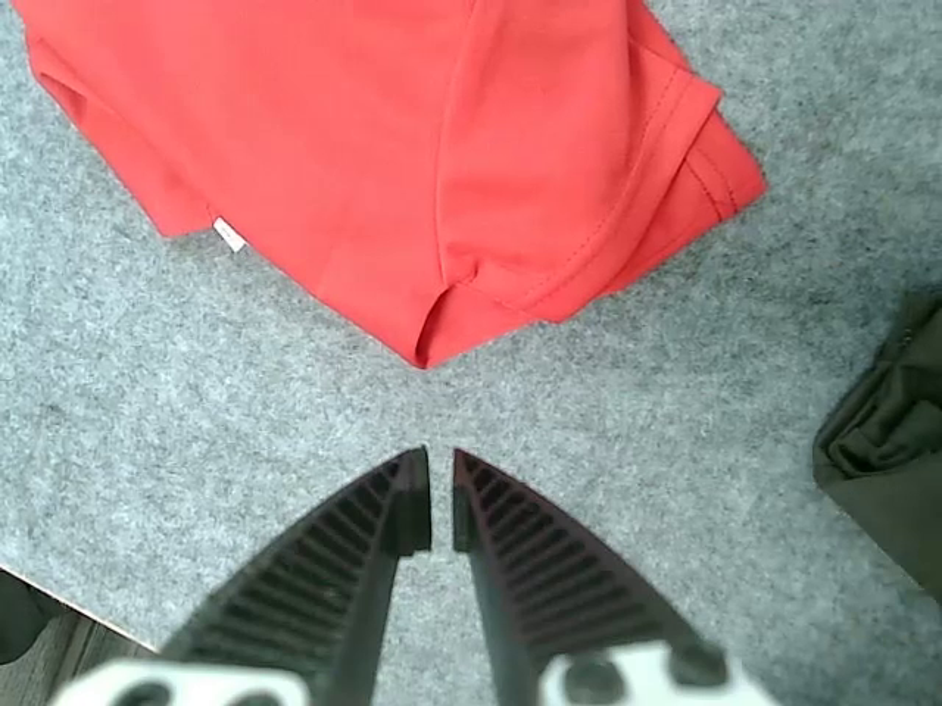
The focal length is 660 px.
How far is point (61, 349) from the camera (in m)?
0.274
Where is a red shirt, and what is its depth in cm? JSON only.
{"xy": [411, 133], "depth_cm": 20.3}
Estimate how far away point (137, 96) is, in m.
0.213
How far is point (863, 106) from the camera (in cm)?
22.4
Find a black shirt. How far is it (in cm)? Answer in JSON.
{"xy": [889, 441], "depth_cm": 23.1}
